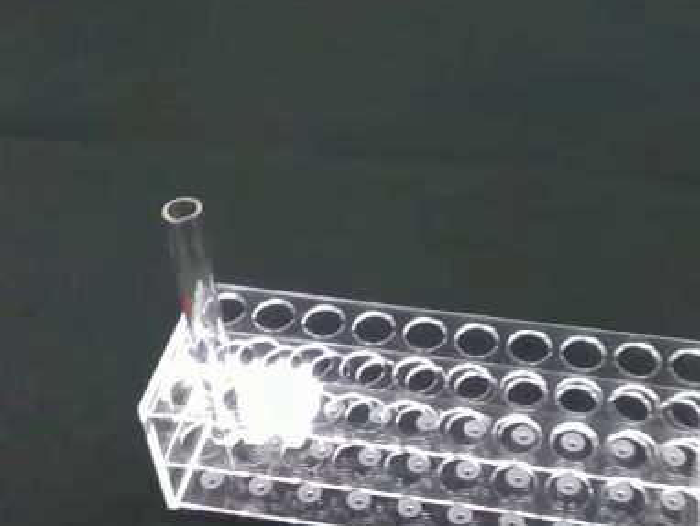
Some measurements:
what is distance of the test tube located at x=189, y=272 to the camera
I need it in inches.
Around 18.6 in.
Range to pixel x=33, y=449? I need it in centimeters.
It's roughly 56.5 cm from the lens.
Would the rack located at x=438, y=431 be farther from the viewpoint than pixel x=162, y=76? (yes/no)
No
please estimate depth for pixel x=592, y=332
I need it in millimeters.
I'd estimate 518 mm.
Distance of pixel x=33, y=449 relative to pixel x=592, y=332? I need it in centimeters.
About 27.8 cm, straight-line.
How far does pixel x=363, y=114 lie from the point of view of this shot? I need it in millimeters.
Looks like 744 mm.
